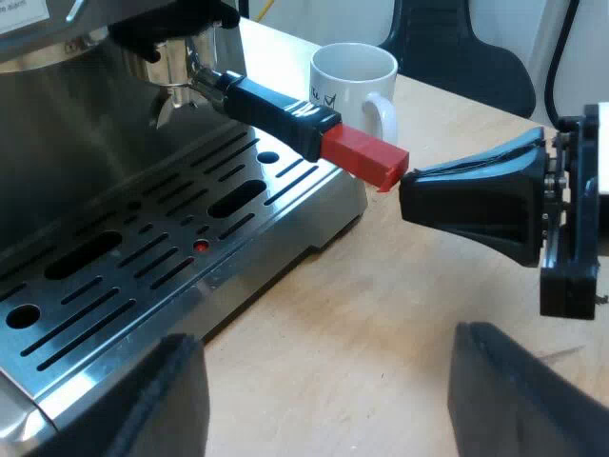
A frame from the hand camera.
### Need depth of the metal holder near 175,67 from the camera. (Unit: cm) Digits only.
34.8

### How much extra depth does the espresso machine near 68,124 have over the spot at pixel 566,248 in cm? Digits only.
14.0

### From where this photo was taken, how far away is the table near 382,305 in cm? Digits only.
43.9

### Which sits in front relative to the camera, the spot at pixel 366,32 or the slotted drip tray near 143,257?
slotted drip tray near 143,257

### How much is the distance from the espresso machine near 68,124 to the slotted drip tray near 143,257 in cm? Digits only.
10.0

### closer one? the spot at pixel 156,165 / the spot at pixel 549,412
spot at pixel 549,412

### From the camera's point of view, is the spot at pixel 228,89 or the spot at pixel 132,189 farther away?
spot at pixel 132,189

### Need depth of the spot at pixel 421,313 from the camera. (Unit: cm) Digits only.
43.4

